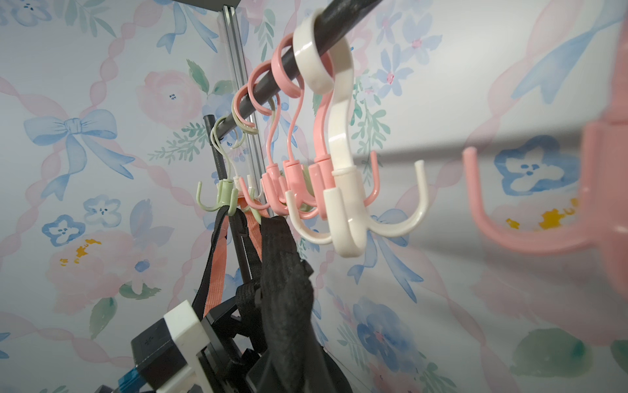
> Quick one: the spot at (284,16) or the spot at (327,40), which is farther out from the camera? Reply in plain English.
The spot at (284,16).
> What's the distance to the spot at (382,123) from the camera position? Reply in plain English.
36.4 centimeters, roughly.
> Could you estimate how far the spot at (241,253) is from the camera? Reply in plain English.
About 32.6 centimeters.
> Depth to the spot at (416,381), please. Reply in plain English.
About 40.5 centimeters from the camera.
